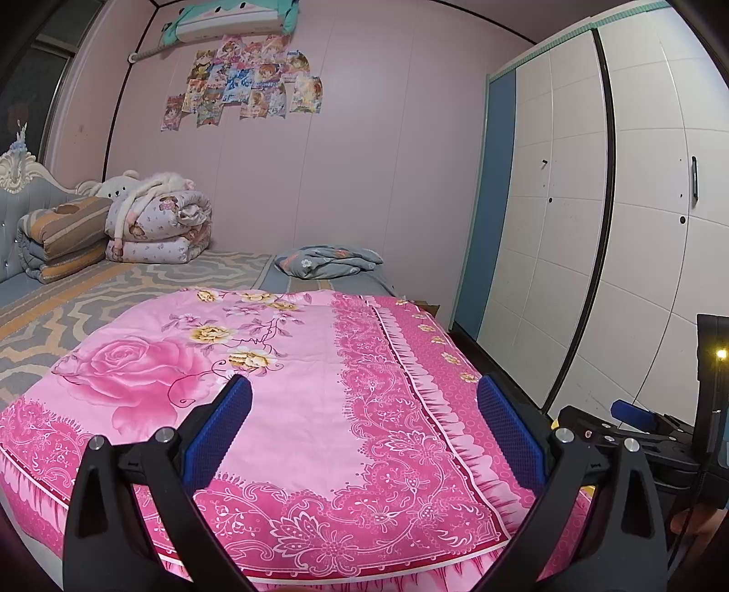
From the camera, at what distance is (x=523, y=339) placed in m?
1.250

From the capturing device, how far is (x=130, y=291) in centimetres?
82.9

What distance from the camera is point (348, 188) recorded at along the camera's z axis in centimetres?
173.3

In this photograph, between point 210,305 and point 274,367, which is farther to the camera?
point 210,305

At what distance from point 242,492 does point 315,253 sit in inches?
46.63

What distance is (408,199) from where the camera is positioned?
1.793 meters

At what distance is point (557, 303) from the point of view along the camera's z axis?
3.426 feet

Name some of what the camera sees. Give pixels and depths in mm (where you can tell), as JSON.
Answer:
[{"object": "pink bedspread", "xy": [291, 387], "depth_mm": 453}, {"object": "rolled floral quilt", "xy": [159, 223], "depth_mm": 1108}, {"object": "striped folded quilt", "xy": [63, 237]}, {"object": "air conditioner", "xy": [227, 17]}, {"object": "white wardrobe", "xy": [614, 205]}, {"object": "padded headboard", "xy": [17, 200]}]

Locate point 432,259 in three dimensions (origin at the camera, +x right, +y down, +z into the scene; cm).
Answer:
(46.5, -25.5, 193.5)

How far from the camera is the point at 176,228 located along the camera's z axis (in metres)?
1.188

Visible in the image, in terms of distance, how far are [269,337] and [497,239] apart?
1.465 meters

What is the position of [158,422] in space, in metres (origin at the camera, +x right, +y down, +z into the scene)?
(-0.296, 0.181, 0.286)

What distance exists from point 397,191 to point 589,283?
131.1 cm

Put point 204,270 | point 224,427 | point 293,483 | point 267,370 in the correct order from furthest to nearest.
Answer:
point 204,270, point 267,370, point 293,483, point 224,427

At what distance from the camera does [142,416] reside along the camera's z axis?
279mm

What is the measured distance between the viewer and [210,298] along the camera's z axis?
77.6 cm

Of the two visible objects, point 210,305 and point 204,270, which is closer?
point 210,305

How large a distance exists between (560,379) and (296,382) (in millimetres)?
1094
